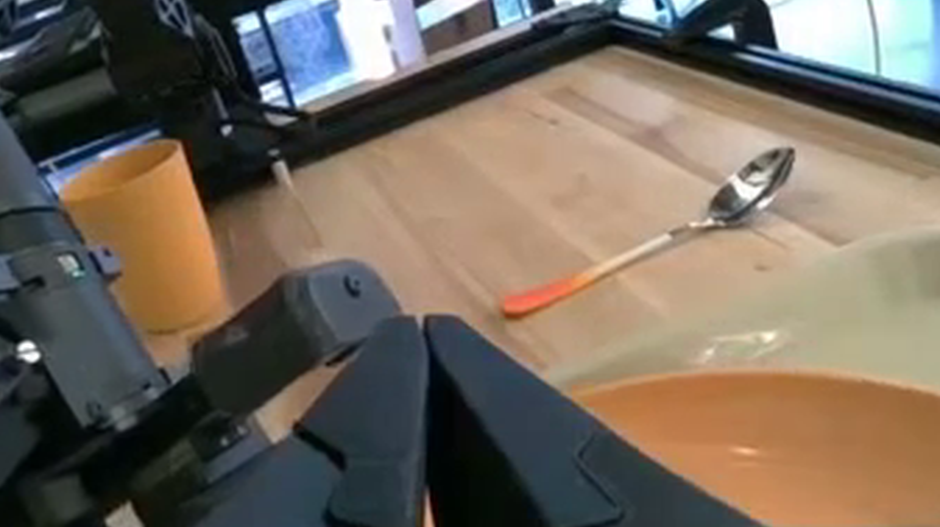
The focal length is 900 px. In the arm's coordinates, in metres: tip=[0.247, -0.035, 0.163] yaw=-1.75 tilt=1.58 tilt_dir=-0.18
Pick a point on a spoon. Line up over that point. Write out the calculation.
Spoon: pixel (746, 196)
Going straight down, the gripper lands: below the image
Offset right in the image ≈ 0.159 m
Offset up in the image ≈ 0.352 m
Image right, in the arm's axes = (cos(yaw), sin(yaw)) = (cos(-1.75), sin(-1.75)) = (-0.178, -0.984)
Image up, in the arm's axes = (-sin(yaw), cos(yaw)) = (0.984, -0.178)
Move = offset right × image right + offset up × image up = 0.159 × (-0.178, -0.984) + 0.352 × (0.984, -0.178) = (0.318, -0.219) m
New position = tip + move = (0.247, -0.035) + (0.318, -0.219) = (0.565, -0.254) m
Length of the move = √(0.318² + (-0.219)²) = 0.386 m
Lined up already (within 0.02 m)? 0.386 ≥ 0.02, so no
